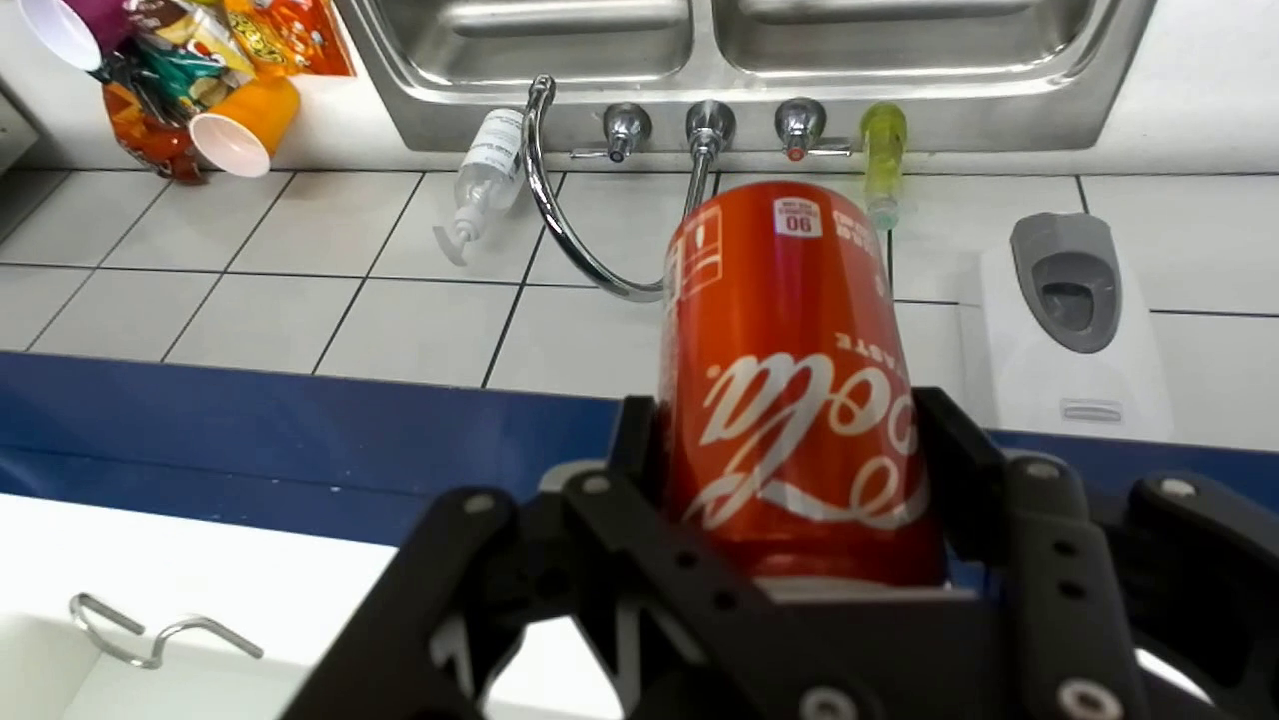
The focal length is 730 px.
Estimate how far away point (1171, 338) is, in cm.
67.7
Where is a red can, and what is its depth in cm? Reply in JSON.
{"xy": [787, 408], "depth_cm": 13.5}
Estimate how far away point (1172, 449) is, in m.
0.26
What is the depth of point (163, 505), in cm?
29.4
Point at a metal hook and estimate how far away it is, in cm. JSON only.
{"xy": [82, 603], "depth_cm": 44.4}
